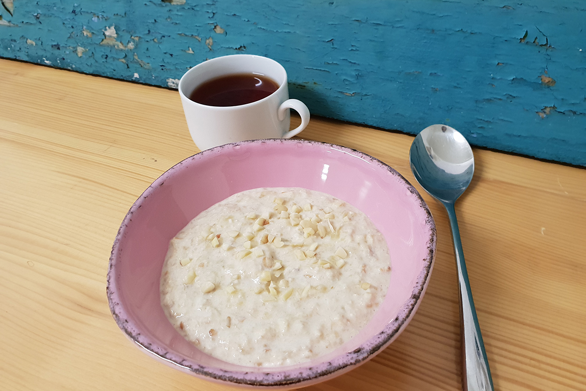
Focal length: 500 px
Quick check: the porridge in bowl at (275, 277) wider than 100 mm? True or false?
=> true
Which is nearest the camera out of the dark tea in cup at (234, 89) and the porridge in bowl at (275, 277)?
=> the porridge in bowl
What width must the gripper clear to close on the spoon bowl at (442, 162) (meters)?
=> 0.046 m
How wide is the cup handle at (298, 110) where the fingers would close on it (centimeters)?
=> 2.3 cm
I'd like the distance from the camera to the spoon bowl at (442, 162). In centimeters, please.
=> 37.2 cm
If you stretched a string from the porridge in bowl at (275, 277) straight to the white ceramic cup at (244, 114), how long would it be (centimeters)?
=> 13.0 cm
